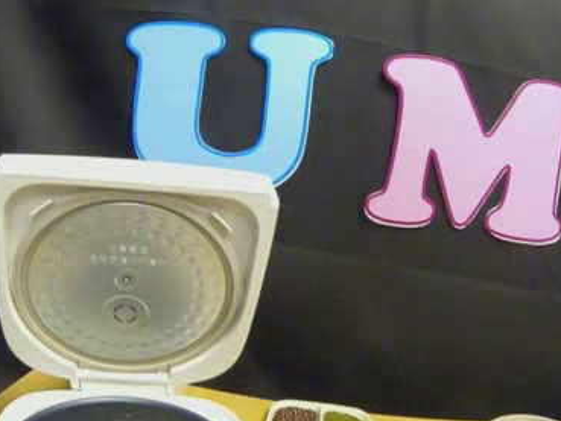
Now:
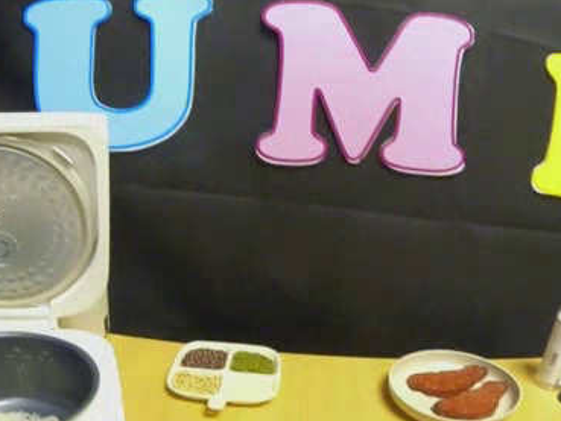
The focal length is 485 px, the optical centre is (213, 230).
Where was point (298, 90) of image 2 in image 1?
[413, 150]
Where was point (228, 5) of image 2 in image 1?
[348, 52]
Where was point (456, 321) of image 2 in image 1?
[530, 385]
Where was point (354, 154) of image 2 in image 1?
[461, 219]
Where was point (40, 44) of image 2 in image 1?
[143, 72]
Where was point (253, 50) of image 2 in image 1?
[369, 103]
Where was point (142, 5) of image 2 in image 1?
[258, 42]
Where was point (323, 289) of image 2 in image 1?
[414, 351]
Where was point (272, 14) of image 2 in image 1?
[394, 67]
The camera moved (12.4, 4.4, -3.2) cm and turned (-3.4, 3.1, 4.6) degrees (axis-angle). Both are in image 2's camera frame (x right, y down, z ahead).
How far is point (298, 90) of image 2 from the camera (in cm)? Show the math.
In image 1: (413, 150)
Lens distortion: too large to triangulate
Estimated depth ≈ 73.1 cm
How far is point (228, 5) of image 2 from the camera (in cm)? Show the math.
In image 1: (348, 52)
Lens distortion: too large to triangulate
Estimated depth ≈ 71.5 cm
